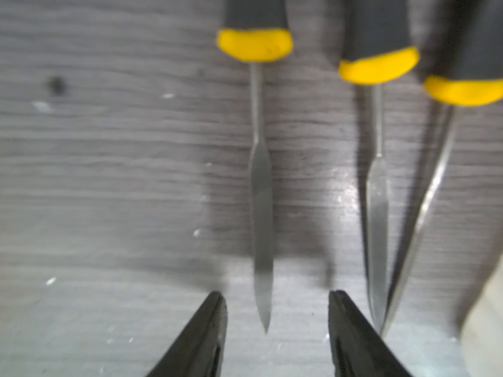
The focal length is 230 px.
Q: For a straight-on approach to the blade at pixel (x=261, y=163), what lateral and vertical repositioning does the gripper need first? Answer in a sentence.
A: Aiming the tool tip at the blade at pixel (x=261, y=163) without moving forward requires 0.004 metres left and 0.057 metres up.
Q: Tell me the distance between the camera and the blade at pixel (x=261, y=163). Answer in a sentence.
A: Looking through the camera, the blade at pixel (x=261, y=163) is about 0.075 metres away.
